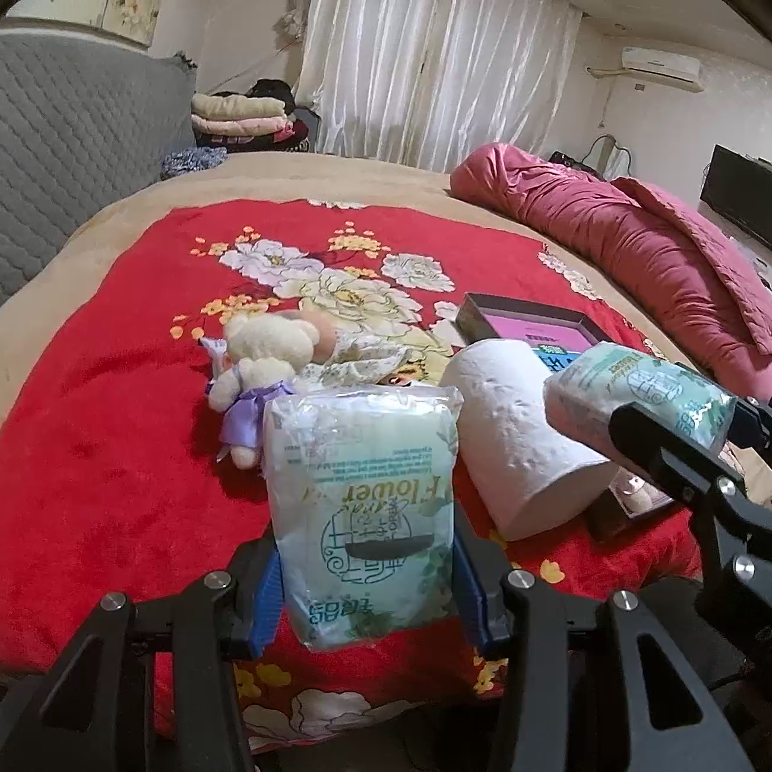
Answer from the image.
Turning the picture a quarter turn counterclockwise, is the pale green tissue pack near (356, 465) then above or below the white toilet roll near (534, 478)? Below
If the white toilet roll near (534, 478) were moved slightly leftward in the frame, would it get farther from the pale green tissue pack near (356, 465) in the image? No
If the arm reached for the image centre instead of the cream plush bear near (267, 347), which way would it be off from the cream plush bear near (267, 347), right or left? Right
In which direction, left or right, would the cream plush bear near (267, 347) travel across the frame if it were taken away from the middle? Left
